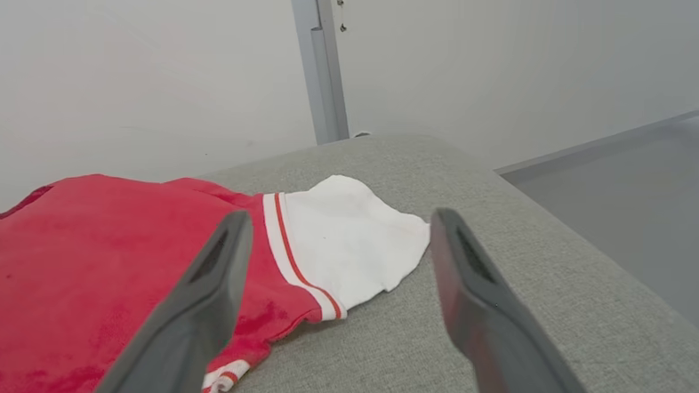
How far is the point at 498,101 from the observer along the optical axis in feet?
2.72

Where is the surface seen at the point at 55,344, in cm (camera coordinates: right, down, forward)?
(-17.6, 8.9, 26.2)

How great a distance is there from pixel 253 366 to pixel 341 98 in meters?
0.51

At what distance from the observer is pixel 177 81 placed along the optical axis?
0.56 m

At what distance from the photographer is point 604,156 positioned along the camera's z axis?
43.42 inches

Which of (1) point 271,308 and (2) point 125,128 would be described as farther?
(2) point 125,128

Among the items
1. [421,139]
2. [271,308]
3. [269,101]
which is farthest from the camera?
[269,101]

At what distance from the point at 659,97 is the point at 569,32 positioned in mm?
352

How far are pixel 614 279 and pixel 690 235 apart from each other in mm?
764

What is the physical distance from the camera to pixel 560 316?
27.3 centimetres

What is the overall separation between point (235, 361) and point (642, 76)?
103.8cm

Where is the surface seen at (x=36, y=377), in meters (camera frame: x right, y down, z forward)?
(-0.174, 0.101, 0.244)

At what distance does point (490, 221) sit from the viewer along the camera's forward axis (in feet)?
1.16

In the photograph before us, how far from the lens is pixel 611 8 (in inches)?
32.02

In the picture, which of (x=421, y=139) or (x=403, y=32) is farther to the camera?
(x=403, y=32)

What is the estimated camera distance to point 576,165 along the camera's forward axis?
1088mm

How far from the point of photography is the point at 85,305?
0.29 metres

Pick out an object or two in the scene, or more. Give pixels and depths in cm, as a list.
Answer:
- white wall (30, 5): 45.7 cm
